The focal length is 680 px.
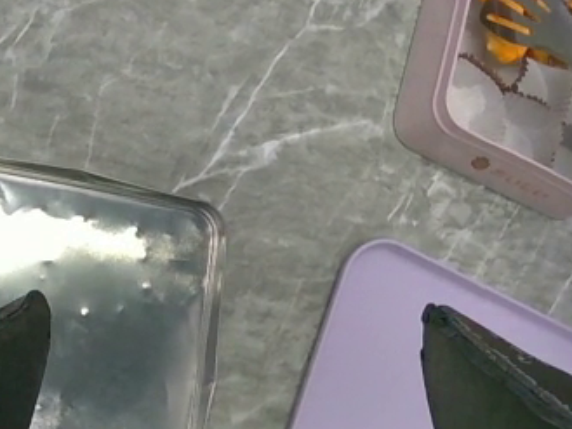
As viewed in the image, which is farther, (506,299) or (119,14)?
(506,299)

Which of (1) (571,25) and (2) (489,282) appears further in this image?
(2) (489,282)

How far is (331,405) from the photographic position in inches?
17.19

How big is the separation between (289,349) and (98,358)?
0.396 ft

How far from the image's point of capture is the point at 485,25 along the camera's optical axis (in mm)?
488

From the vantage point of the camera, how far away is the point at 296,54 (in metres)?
0.46

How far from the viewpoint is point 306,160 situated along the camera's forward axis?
0.46 meters

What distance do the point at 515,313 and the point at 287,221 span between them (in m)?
0.20

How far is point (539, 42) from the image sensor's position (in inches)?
17.63

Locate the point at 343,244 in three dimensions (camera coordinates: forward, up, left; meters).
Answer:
(0.460, -0.020, -0.038)

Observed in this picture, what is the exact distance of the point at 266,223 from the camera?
0.44m

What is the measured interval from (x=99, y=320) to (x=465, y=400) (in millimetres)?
296

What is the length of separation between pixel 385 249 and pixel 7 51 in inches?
10.57

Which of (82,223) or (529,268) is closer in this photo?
(82,223)

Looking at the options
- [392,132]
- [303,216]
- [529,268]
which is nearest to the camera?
[303,216]

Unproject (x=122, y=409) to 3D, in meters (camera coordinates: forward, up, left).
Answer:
(0.380, -0.111, 0.093)

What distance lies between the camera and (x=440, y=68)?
1.512 feet

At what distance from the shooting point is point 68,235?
38.0cm

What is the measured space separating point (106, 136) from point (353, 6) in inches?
8.10

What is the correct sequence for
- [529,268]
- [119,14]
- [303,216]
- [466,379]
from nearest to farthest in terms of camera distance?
1. [466,379]
2. [119,14]
3. [303,216]
4. [529,268]

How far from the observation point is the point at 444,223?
49.9 centimetres

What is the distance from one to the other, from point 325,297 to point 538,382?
0.35m

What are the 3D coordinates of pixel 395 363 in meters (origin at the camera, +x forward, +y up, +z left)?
(0.461, -0.101, -0.074)
